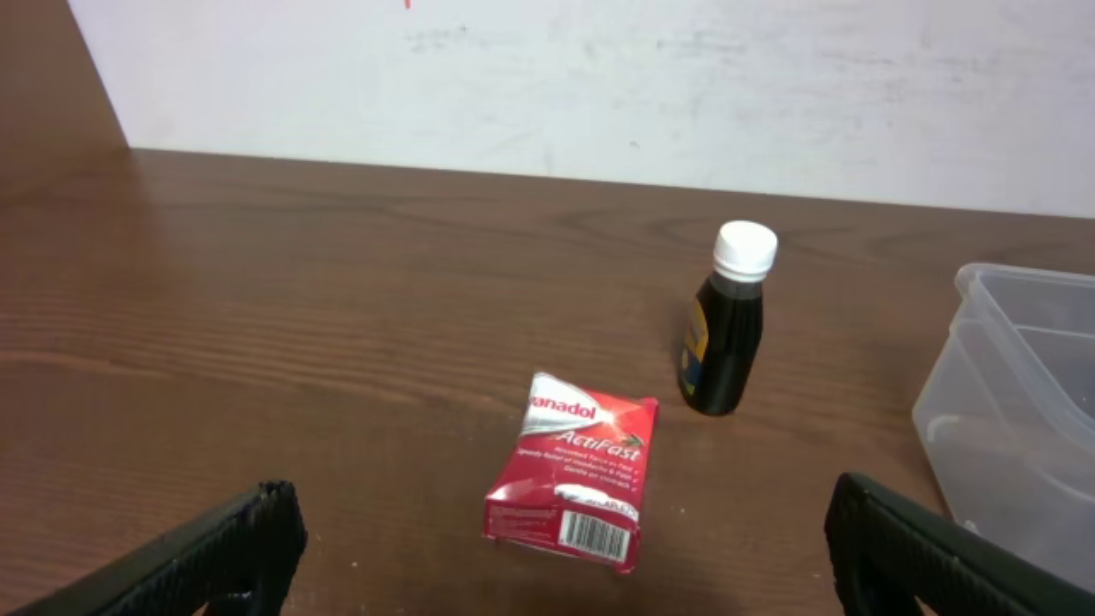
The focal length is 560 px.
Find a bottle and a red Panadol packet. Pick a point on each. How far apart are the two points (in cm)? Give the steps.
Bottle: at (721, 344), depth ≈ 29.6 cm
Red Panadol packet: at (565, 498), depth ≈ 24.1 cm
Difference across the image ≈ 10.5 cm
Depth difference = 29.6 − 24.1 = 5.5 cm
Distance = √(difference across the image² + depth difference²) = √(10.5² + 5.5²) = 11.9 cm
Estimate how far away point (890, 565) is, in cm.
7.7
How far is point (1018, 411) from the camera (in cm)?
23.5
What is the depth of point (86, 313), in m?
0.387
